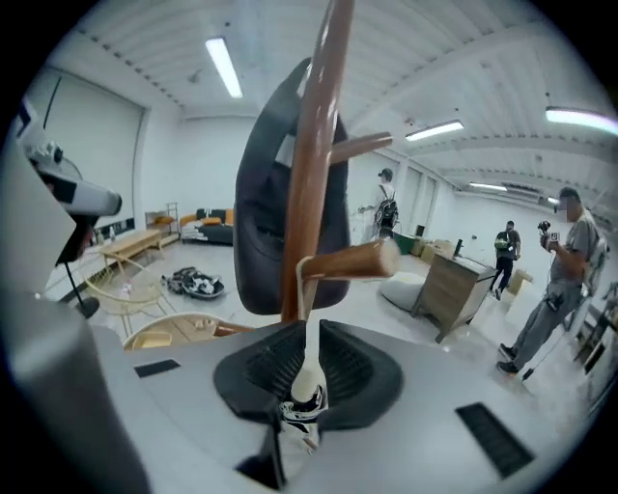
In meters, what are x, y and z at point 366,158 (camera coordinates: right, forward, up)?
(1.691, 3.953, 2.773)

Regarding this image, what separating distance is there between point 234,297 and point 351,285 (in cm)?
179.7

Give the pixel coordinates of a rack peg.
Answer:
(348, 260)

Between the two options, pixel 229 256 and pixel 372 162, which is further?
pixel 372 162

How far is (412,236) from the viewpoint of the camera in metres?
4.437

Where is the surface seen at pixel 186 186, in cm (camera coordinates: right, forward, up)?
(-340.1, 312.8, 170.0)

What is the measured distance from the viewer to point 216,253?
109.83 inches

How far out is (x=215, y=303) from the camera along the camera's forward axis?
1.437 meters

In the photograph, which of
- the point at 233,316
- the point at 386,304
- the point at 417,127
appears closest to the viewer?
the point at 233,316

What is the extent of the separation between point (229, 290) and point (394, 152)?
5.809m

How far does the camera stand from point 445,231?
4.970m

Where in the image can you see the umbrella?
(307, 391)

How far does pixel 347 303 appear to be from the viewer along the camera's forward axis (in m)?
1.938

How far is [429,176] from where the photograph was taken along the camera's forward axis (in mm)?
4373

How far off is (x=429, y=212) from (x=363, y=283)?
15.873 feet

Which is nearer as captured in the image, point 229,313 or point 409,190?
point 229,313

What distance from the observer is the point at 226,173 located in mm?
3297

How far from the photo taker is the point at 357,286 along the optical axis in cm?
238.5

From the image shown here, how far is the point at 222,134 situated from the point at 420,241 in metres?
6.712
